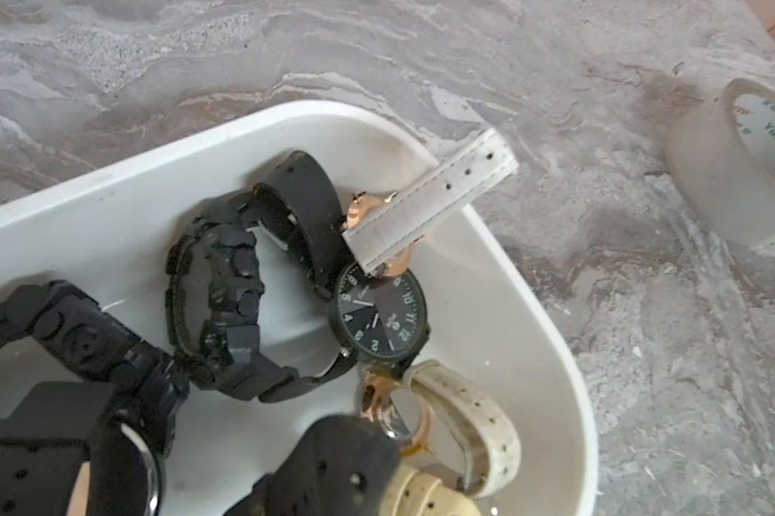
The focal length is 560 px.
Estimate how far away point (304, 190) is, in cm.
19.2
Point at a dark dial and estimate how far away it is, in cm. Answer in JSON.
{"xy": [381, 311], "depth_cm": 20.4}
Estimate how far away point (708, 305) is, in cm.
33.4
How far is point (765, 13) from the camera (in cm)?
56.4
